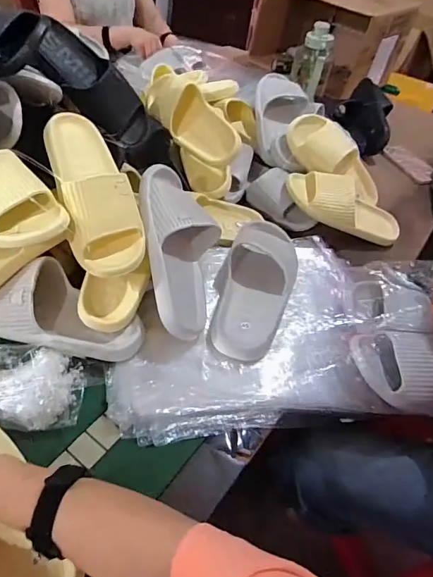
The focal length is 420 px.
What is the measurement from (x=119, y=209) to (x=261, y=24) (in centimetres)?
114.6

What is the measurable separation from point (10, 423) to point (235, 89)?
0.820 meters

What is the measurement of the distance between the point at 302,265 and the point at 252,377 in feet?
0.873

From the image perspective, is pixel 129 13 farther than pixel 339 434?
Yes

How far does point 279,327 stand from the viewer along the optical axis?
25.54 inches

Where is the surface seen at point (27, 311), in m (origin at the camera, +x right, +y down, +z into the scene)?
(-0.257, 0.031, 0.549)

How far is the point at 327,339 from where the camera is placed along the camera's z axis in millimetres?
640

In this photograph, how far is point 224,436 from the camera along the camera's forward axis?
547 millimetres

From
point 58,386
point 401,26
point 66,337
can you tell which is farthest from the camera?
point 401,26

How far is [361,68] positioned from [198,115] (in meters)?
0.703

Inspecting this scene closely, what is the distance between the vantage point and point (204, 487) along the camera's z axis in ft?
1.608

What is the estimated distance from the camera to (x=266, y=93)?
0.944 meters

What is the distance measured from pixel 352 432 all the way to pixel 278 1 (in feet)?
4.365

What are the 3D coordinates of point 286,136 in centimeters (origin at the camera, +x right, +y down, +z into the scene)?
(14.0, -31.3, 88.1)

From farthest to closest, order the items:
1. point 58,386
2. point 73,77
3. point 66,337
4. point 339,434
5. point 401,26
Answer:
point 401,26
point 73,77
point 339,434
point 66,337
point 58,386

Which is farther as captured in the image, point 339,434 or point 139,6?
point 139,6

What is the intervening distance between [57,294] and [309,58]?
3.227 ft

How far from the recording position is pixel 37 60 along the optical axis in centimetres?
68.9

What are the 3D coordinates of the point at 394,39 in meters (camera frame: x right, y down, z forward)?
(0.524, -0.742, 1.308)

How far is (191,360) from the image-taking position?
0.585 meters

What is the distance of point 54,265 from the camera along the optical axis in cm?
59.3

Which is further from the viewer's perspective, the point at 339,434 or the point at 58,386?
the point at 339,434

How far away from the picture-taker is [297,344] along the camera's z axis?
2.039ft
